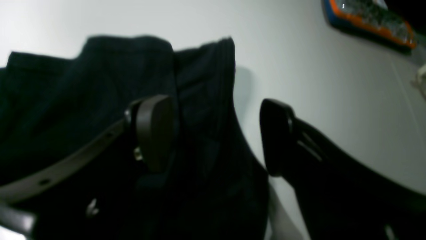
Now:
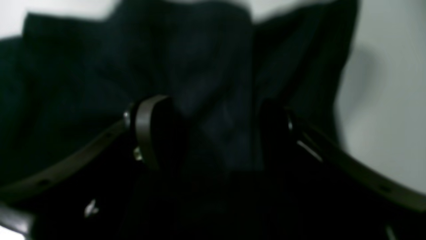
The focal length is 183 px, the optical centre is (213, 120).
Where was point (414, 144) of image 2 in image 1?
[289, 100]
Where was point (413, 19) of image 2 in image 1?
[288, 31]
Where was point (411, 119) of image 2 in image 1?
[287, 86]
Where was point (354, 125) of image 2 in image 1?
[253, 88]
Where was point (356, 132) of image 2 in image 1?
[254, 92]
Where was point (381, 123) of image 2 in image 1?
[269, 87]
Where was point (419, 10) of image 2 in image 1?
[292, 26]
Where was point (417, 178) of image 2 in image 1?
hidden
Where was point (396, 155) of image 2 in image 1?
hidden
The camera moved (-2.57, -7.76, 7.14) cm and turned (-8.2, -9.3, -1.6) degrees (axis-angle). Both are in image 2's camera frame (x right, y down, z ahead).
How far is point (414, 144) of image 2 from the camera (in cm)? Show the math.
Match in image 1: (289, 100)
Lens distortion: small
Without the rotation = (289, 100) rotated by (8.2, 9.3, 1.6) degrees = (330, 73)
Parallax in x = 330 - 414 = -84 px
Pixels from centre = 330 - 213 = 117 px
Depth = (focal length · move right - pixels from centre · move ahead) / parallax = (183 · (-2.57) - 117 · 7.14) / (-84) = (-470.31 - 835.38) / (-84) = -1305.69 / (-84) = 15.5 cm
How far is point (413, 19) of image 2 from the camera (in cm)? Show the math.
Match in image 1: (288, 31)
Lens distortion: too large to triangulate
Depth by eye ≈ 17.0 cm
